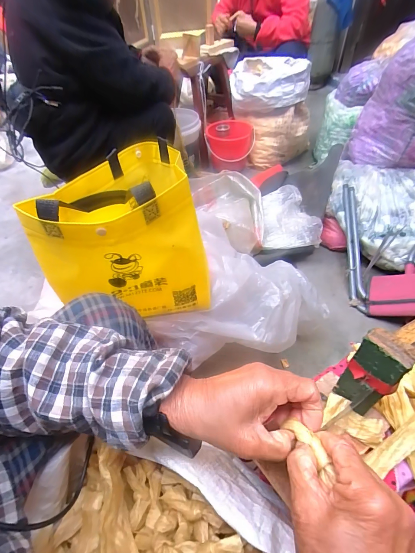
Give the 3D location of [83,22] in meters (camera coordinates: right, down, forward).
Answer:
(-0.306, -0.625, 0.702)

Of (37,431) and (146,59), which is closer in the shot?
(37,431)

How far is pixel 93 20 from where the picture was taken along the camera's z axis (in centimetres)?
71.2

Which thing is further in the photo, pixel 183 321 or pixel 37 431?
pixel 183 321

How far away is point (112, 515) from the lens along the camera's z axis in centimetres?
29.5

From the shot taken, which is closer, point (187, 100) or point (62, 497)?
point (62, 497)

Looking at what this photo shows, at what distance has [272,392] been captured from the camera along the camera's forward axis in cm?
23.0

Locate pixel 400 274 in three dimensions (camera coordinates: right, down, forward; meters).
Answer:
(0.573, -0.005, 0.862)

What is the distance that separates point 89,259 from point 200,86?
1.301 m

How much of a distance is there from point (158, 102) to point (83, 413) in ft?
3.134

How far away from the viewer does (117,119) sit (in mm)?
884

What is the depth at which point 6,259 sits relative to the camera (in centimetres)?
110.0

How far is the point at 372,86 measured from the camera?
1.181 meters

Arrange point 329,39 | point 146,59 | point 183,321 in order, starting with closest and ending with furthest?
point 183,321
point 146,59
point 329,39

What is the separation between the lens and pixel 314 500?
19.3 cm

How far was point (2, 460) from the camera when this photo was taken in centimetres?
28.4

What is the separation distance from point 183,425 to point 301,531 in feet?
0.343

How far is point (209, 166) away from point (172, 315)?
45.75 inches

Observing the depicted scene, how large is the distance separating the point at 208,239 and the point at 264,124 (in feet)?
3.253

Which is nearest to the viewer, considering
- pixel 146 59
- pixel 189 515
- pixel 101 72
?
pixel 189 515

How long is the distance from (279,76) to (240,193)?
2.351ft

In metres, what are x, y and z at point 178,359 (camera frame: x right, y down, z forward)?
(-0.026, 0.074, 0.254)

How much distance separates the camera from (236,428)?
226 mm
